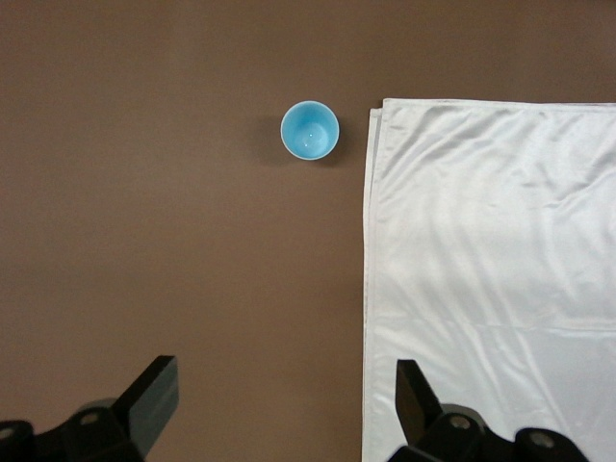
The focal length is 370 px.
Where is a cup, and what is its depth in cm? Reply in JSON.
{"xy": [310, 132], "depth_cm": 56.5}
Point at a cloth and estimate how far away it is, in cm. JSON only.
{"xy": [491, 270], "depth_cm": 58.3}
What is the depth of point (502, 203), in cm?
57.2
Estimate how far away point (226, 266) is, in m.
0.594
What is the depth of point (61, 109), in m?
0.577
